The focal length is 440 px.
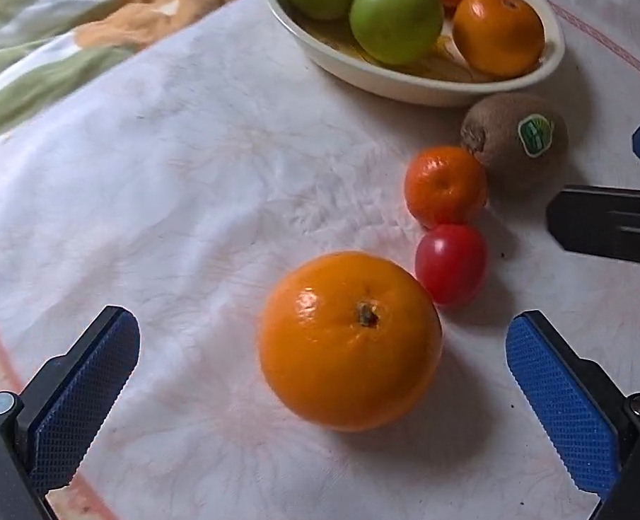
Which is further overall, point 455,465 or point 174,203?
point 174,203

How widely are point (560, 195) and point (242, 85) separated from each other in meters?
0.183

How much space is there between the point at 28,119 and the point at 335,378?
51.9 centimetres

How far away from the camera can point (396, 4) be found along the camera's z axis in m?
0.194

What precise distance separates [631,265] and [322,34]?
0.228 metres

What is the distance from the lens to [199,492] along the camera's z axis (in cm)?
14.3

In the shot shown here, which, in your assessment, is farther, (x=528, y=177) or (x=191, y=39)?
(x=191, y=39)

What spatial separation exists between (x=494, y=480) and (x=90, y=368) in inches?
5.86

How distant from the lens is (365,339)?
123 mm

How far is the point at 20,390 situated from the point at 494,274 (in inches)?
8.51

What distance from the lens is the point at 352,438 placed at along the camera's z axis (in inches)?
6.12

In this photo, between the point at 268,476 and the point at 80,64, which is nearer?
the point at 268,476

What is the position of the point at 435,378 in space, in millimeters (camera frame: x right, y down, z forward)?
(46, 49, 167)

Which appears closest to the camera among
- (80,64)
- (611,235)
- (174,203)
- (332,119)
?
(611,235)

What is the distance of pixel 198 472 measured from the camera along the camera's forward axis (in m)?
0.146

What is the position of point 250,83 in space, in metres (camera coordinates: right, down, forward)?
(-0.039, -0.098, 0.228)

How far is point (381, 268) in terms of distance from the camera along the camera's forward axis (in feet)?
0.456

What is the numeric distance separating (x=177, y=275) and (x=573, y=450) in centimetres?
15.7

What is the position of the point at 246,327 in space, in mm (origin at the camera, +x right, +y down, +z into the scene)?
(-29, 28, 171)

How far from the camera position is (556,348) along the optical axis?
0.090 metres

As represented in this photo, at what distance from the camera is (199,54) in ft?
0.777

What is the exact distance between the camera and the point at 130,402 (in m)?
0.155

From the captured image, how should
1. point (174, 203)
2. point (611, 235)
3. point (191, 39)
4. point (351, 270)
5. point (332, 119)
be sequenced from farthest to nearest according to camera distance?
point (191, 39), point (332, 119), point (174, 203), point (351, 270), point (611, 235)
